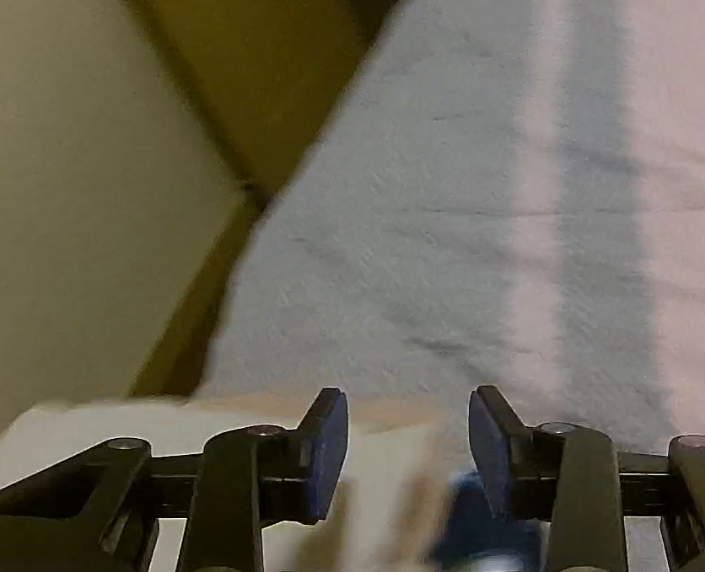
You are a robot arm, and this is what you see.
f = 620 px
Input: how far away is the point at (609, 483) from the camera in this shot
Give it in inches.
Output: 3.0 in or so.
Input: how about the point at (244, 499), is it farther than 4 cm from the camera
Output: Yes.
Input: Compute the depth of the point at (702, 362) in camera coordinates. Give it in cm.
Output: It's 26.1 cm away.
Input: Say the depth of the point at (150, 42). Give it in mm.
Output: Looks like 1492 mm.
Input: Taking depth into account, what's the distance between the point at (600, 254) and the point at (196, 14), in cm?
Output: It's about 148.0 cm.
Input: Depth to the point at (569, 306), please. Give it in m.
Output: It's 0.317 m away.
